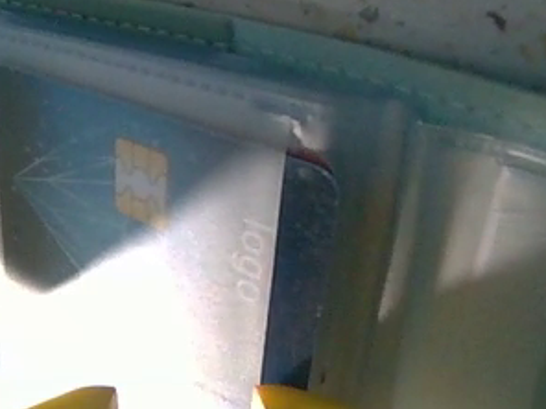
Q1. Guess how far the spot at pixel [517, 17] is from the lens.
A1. 0.07 m.

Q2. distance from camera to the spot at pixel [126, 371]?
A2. 0.11 m.

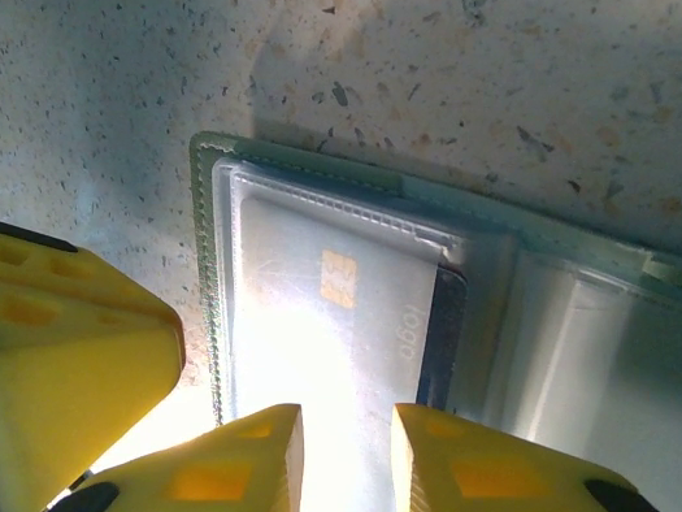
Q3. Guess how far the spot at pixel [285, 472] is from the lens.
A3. 0.07 m.

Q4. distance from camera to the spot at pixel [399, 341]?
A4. 0.10 m.

